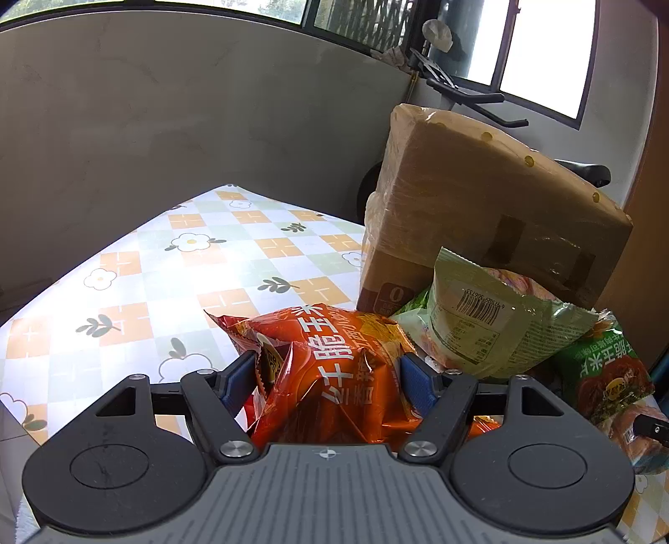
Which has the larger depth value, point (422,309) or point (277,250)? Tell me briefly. Seen from the camera, of point (422,309) and point (277,250) the further one is point (277,250).
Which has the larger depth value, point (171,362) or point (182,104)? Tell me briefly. Seen from the camera, of point (171,362) and point (182,104) the further one is point (182,104).
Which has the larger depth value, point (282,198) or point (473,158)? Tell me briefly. Seen from the camera, of point (282,198) and point (473,158) the further one is point (282,198).
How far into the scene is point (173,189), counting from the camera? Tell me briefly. The distance from the camera to point (173,189) is 102.4 centimeters.
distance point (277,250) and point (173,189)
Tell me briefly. distance from point (277,250) to point (173,189) is roughly 83.3 centimeters
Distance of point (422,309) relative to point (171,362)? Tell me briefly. Measured point to point, point (171,362) and point (422,309) are 22.9 centimeters apart.
